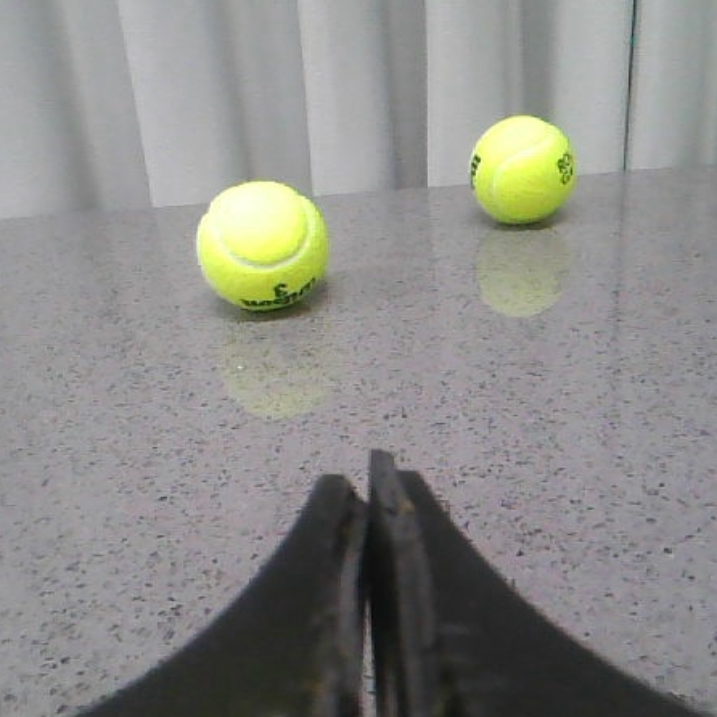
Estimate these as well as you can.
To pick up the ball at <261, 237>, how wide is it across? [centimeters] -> 7 cm, roughly.
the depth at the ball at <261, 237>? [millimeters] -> 388 mm or so.
